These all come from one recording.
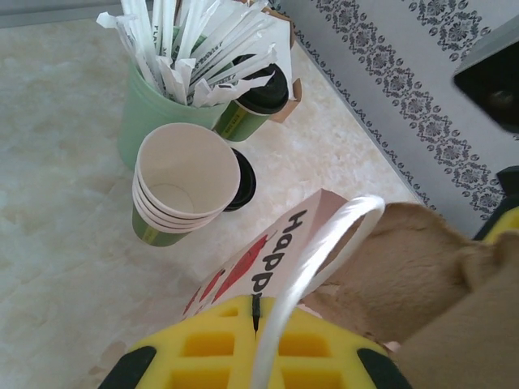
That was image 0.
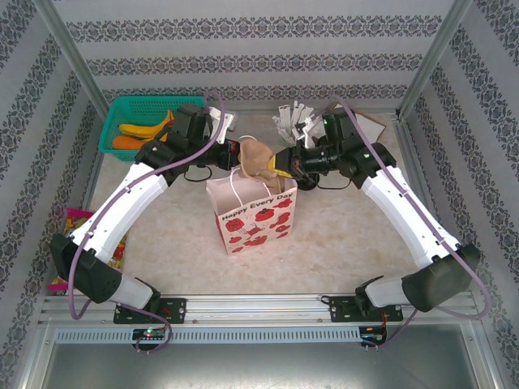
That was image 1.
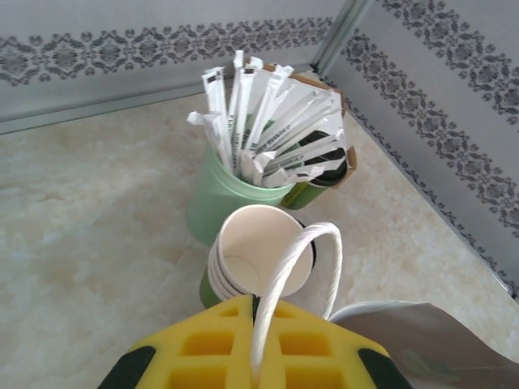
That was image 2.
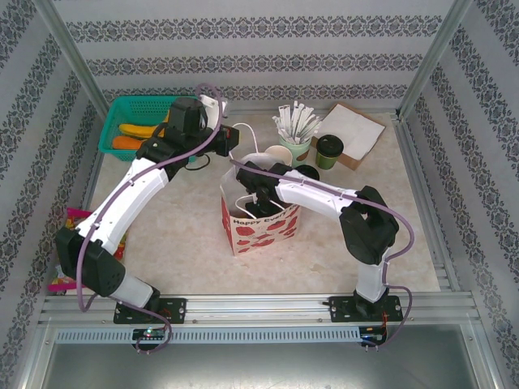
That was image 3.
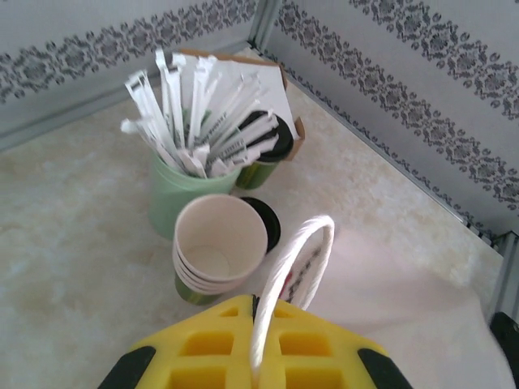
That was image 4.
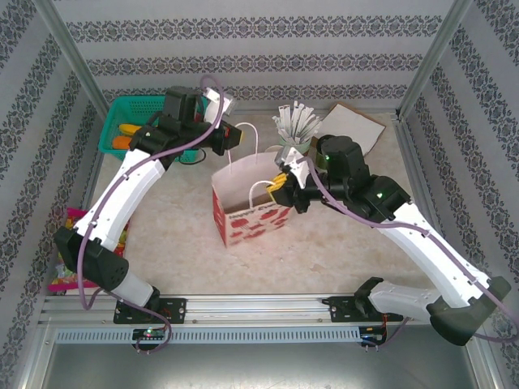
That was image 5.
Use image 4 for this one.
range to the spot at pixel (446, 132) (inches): 26
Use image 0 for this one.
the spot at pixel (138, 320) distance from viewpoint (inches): 14
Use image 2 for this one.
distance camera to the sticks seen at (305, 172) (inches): 10
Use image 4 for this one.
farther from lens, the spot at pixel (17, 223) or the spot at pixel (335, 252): spot at pixel (335, 252)
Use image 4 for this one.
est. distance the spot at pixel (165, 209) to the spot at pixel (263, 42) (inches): 23
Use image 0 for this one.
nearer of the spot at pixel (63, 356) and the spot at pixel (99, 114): spot at pixel (63, 356)
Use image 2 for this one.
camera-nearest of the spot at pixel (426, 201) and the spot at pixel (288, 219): spot at pixel (288, 219)
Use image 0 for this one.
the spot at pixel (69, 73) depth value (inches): 17
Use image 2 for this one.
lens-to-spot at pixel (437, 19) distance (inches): 23
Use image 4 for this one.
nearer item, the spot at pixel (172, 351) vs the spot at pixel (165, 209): spot at pixel (172, 351)
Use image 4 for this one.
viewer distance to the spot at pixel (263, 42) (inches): 32
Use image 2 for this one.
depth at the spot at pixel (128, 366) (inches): 2
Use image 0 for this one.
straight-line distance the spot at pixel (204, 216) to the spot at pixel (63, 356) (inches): 8
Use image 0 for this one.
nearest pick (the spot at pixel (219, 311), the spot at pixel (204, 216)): spot at pixel (219, 311)
